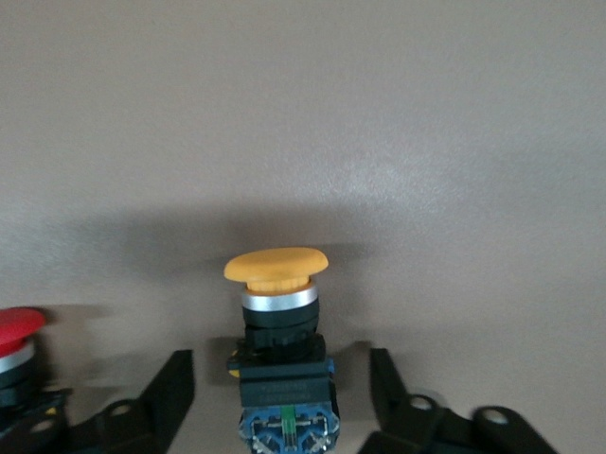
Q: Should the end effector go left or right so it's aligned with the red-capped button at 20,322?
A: Left
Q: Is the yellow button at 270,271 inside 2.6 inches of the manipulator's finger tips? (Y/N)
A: Y
